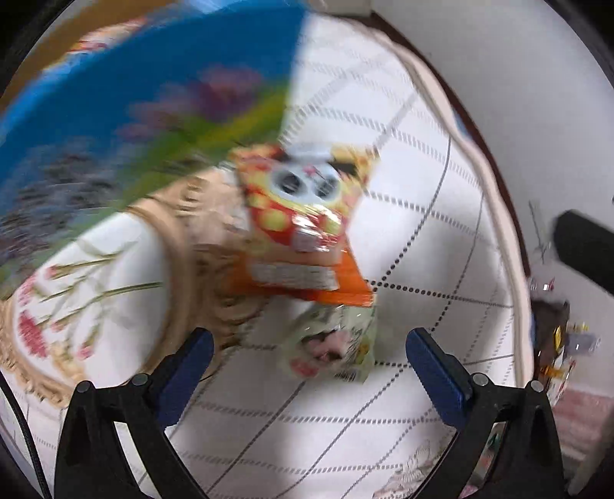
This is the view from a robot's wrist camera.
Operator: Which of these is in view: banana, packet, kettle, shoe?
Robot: Packet
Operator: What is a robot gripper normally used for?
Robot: It is used to grasp, hold and move objects.
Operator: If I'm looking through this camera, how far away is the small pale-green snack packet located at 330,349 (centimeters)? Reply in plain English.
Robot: Seen from the camera, the small pale-green snack packet located at 330,349 lies at a depth of 12.8 cm.
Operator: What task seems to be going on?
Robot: Picking up a small packet
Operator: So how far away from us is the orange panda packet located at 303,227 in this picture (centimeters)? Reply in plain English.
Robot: The z-distance from the camera to the orange panda packet located at 303,227 is 12.5 cm.
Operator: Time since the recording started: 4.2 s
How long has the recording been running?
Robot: 4.2 seconds
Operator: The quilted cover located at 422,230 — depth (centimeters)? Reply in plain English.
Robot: The depth of the quilted cover located at 422,230 is 13.9 cm.
